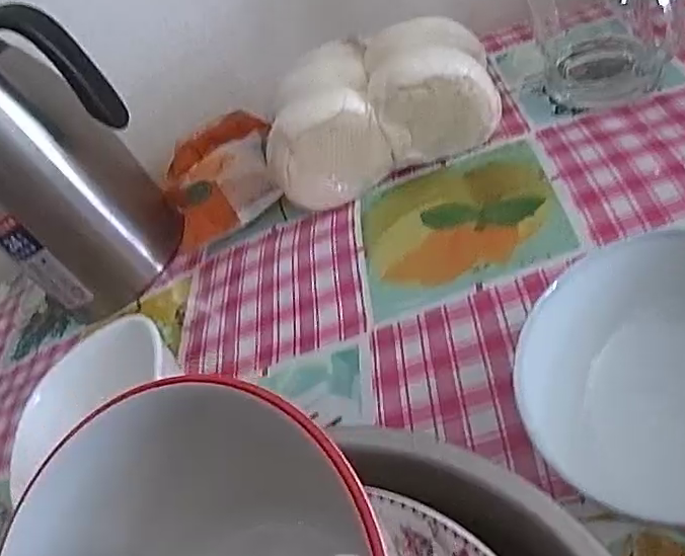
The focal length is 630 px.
Q1. How much distance separates the camera from pixel (x=474, y=438), in millimetres? No need to be exact. Leave out the unit.
A1. 248

Q2. What's the 3D distance pixel (x=14, y=468) to pixel (x=520, y=532), in millimetres? No need to be exact. Leave out the unit.
A2. 260

Q3. distance camera pixel (x=520, y=532)
(in millimetres) No need to be exact. Leave out the unit.
A3. 157

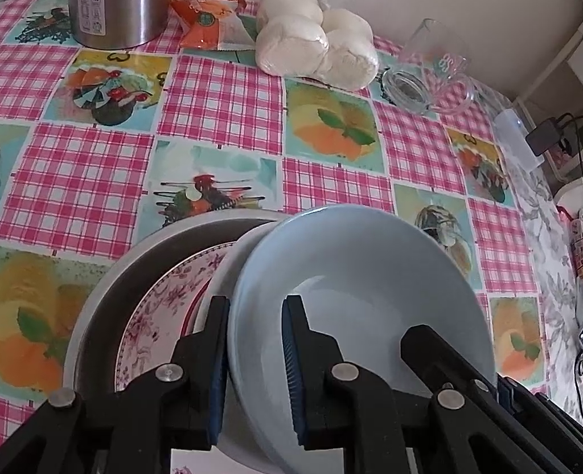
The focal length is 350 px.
Q4. How much distance separates the camera from pixel (x=310, y=69), in millimetres? No need to be exact. Leave out the unit.
A4. 368

Q5. What's the 3D distance pixel (x=270, y=62) to pixel (x=32, y=30), in millimetres? No need to be exact. Leave out the unit.
A5. 316

Q6. distance camera pixel (x=193, y=287)
(in millimetres) No need to be exact. Leave out the unit.
A6. 212

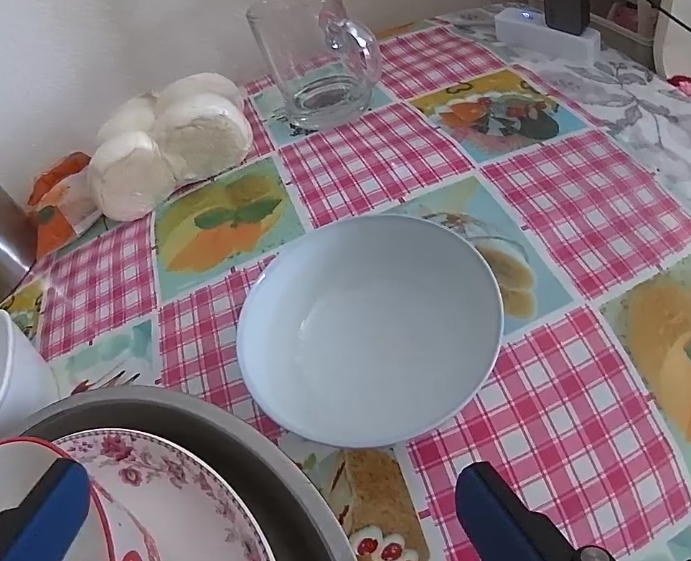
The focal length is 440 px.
Q7. How much distance separates the camera from pixel (x=153, y=141), in millimetres? No need to be exact. Leave out the unit.
A7. 325

Q8. What's the 3D distance pixel (x=319, y=300) to pixel (x=535, y=470), in millimetres? No need to be exact. Leave out the unit.
A8. 134

Q9. distance camera pixel (x=17, y=307)
(in millimetres) No need to be exact. Leave out the unit.
A9. 342

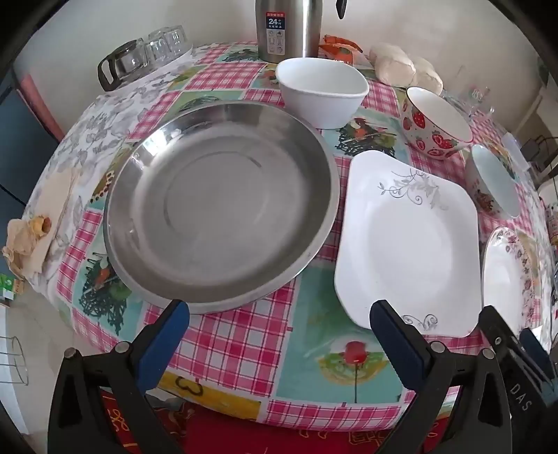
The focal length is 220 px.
Q10. How much distance separates the camera from pixel (x=166, y=343), in millimetres? No need to be exact. Leave out the unit.
A10. 73

Q11. What's the 3D distance pixel (x=219, y=227) to pixel (x=166, y=343), in millimetres? No need to be exact. Leave out the unit.
A11. 133

Q12. distance camera pixel (x=227, y=222)
(in millimetres) No need to be exact. Leave out the unit.
A12. 195

